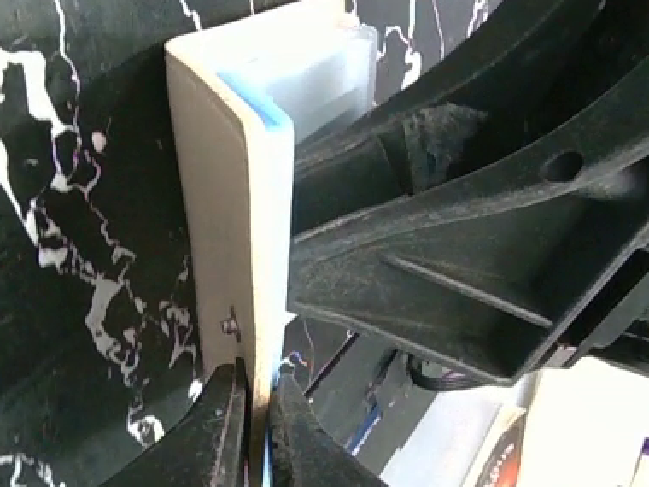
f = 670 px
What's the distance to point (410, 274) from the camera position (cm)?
17.9 centimetres or so.
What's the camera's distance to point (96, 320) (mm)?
Estimated at 164 millimetres.
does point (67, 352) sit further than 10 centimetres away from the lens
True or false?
True
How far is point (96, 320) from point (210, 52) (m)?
They're about 0.072 metres apart.
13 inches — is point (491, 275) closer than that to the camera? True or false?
True
